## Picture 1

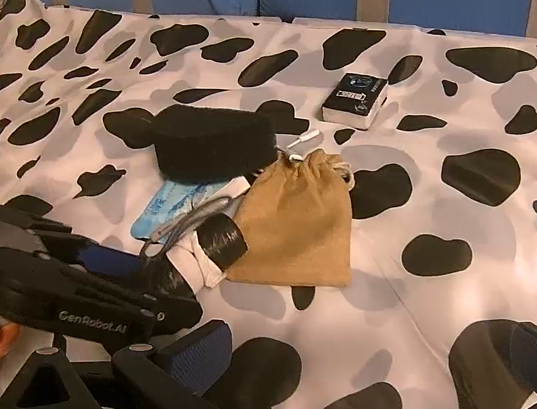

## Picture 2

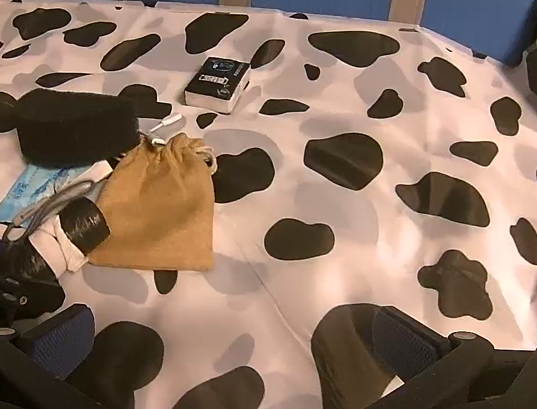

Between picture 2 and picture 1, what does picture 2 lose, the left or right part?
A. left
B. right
A
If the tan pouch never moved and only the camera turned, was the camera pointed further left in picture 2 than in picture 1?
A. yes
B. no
B
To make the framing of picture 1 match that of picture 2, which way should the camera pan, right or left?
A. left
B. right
B
